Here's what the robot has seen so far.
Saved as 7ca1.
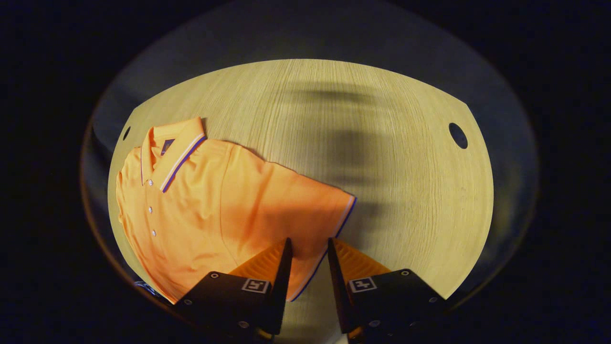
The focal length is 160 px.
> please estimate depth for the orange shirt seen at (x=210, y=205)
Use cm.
~14.1 cm
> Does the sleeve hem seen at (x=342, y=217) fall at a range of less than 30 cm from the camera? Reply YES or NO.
YES
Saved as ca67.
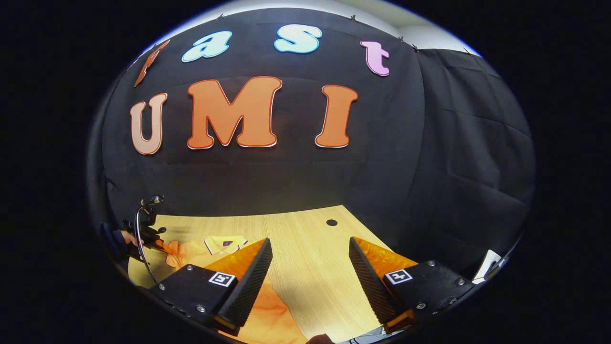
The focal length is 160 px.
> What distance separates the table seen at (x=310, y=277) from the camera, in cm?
~35.7 cm
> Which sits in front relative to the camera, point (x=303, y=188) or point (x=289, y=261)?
point (x=289, y=261)
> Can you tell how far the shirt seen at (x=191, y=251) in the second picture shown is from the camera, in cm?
~37.8 cm
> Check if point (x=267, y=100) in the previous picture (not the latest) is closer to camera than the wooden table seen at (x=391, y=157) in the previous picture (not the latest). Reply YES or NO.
NO
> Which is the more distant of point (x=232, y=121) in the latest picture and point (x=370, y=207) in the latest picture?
point (x=370, y=207) in the latest picture
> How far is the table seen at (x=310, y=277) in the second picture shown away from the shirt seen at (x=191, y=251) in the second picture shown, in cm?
~43.9 cm
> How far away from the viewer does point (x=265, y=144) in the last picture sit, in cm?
~55.5 cm
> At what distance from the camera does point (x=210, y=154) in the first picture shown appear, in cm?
~15.3 cm
